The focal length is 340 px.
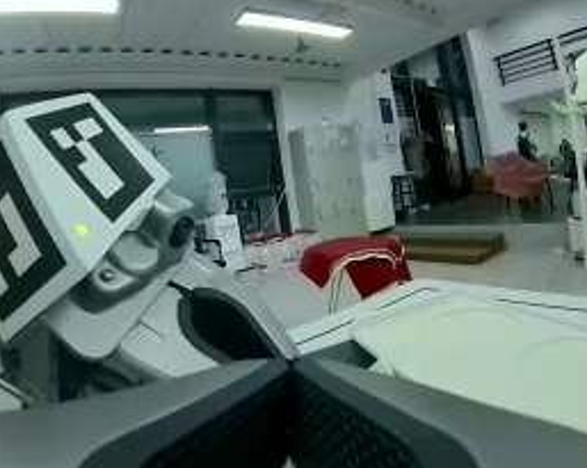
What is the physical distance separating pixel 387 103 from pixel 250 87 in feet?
6.46

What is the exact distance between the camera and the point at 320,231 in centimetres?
429.8

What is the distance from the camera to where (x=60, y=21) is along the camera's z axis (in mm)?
2347

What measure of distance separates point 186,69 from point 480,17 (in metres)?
3.36

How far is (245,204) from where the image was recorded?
14.338ft

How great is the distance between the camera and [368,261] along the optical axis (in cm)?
163.1

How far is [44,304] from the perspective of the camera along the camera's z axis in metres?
0.10

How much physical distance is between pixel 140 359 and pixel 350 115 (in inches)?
191.15

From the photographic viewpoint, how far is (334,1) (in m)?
2.54

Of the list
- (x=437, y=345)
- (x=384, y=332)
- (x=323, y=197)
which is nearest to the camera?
(x=437, y=345)

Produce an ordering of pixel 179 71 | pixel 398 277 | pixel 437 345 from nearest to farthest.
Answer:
pixel 437 345, pixel 398 277, pixel 179 71

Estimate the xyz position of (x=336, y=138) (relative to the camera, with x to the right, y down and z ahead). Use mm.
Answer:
(575, -1255, 4384)

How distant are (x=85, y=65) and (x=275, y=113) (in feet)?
8.01

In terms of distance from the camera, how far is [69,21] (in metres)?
2.38

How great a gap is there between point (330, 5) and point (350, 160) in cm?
204.5

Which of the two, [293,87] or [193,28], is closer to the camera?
[193,28]

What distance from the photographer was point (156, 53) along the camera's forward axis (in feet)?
11.32

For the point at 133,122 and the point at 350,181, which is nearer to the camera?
the point at 133,122

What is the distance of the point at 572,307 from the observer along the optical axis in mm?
373

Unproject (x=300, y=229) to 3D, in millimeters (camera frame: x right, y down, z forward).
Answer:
(90, -57, 4517)

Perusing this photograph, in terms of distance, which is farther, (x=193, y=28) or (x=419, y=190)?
(x=419, y=190)

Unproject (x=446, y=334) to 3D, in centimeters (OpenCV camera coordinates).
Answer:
(12.8, 8.7, 27.7)

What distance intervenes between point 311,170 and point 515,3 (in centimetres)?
292.2
